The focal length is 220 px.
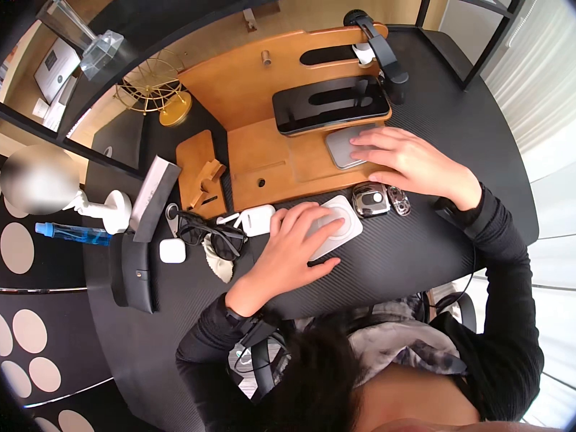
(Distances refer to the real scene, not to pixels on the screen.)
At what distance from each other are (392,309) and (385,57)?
44.8 cm

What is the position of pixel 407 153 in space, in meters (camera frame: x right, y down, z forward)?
(0.141, -0.074, 0.226)

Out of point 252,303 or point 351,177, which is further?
point 351,177

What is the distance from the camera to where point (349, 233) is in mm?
303

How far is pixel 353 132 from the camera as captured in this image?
30.5 cm

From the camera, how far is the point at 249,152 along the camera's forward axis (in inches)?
13.85

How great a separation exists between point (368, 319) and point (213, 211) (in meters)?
0.352

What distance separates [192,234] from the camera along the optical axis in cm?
35.3

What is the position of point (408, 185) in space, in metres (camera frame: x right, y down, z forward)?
(0.147, -0.038, 0.241)

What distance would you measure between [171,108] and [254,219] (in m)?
0.350

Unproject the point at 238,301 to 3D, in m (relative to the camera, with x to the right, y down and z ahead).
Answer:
(-0.068, 0.114, 0.276)

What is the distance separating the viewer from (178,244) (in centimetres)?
35.6

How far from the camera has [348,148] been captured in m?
0.308

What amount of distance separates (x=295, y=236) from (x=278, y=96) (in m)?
0.240

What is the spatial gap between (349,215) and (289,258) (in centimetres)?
10.6

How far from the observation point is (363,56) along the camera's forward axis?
0.264m

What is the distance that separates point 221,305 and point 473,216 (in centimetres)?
36.0

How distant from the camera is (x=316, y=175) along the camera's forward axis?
0.330m

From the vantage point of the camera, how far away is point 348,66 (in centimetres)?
24.6
